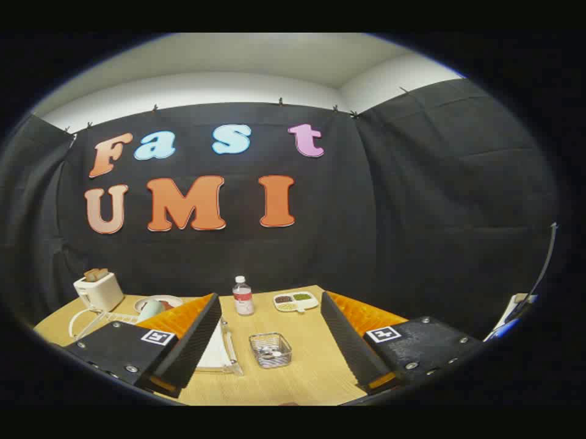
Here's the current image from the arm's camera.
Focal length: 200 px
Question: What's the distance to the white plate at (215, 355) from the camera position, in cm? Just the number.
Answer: 34.3

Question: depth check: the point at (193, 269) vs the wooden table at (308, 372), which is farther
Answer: point at (193, 269)

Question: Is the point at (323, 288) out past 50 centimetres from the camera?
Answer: Yep

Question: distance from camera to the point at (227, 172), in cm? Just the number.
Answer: 80.7

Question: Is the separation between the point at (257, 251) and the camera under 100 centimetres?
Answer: Yep

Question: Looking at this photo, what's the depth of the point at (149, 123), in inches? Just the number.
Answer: 27.1

